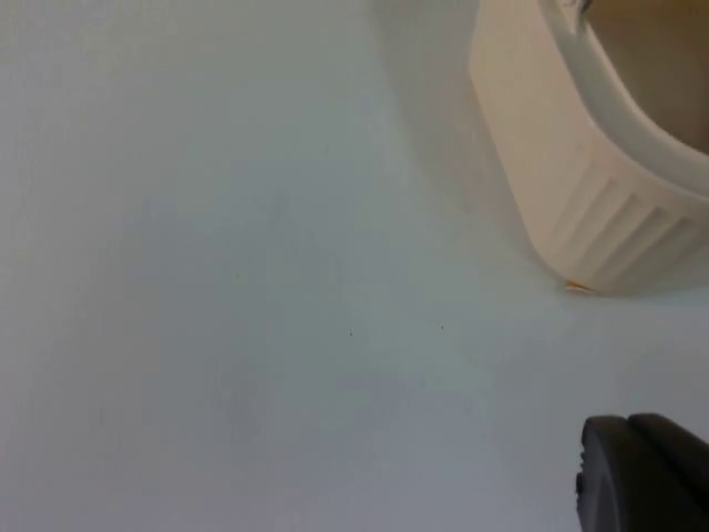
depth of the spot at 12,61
458 millimetres.

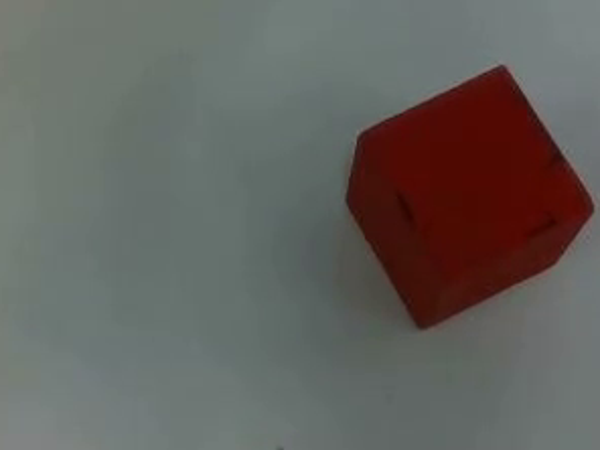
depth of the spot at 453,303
370 millimetres.

